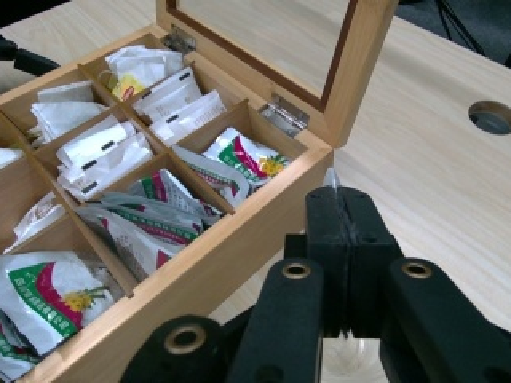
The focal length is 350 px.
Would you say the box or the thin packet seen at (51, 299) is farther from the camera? the box
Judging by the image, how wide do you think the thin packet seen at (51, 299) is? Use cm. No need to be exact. 5 cm
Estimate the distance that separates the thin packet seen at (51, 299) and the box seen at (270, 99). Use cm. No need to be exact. 18 cm
